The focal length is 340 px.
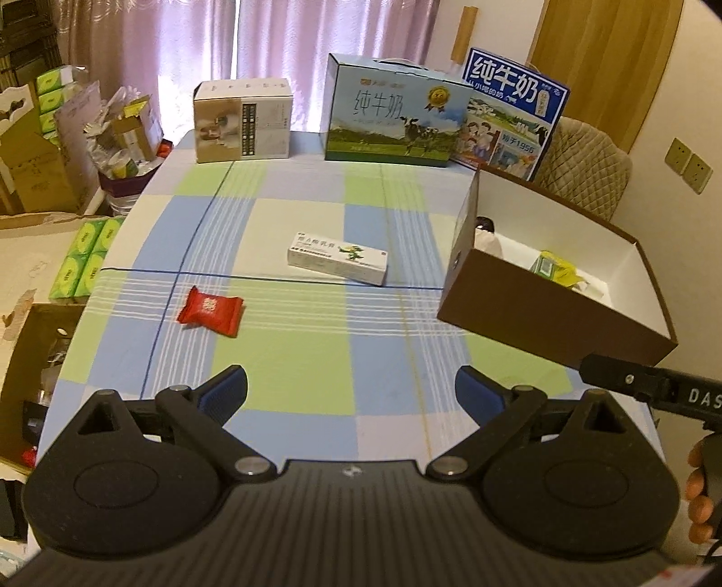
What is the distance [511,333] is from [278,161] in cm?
50.4

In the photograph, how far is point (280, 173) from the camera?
582mm

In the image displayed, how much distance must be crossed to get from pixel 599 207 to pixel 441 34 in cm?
90.5

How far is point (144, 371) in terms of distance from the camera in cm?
30.1

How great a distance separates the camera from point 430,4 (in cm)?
103.0

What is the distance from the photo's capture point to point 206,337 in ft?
1.135

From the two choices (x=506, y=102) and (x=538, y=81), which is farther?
(x=506, y=102)

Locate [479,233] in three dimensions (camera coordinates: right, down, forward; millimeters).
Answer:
(183, -80, 459)

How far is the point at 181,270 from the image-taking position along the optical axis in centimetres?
40.0

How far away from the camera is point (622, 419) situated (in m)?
0.065

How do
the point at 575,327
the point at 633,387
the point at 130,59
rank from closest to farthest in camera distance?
the point at 633,387, the point at 575,327, the point at 130,59

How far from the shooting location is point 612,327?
1.037 feet

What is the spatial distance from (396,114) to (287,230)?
0.322 metres

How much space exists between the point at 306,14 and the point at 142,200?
3.954 ft

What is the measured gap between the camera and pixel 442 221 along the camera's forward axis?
1.841 feet

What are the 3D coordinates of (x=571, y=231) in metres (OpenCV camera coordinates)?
(0.386, -0.101, 0.499)

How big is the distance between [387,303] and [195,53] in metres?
1.477

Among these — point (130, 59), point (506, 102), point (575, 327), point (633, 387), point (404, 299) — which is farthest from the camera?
point (130, 59)

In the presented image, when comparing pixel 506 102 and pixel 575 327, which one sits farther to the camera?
pixel 506 102

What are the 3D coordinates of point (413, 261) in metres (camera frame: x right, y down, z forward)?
(0.087, -0.039, 0.480)

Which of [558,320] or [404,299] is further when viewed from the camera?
[404,299]

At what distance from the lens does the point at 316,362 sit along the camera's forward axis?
1.150 ft

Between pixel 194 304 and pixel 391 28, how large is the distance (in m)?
1.426
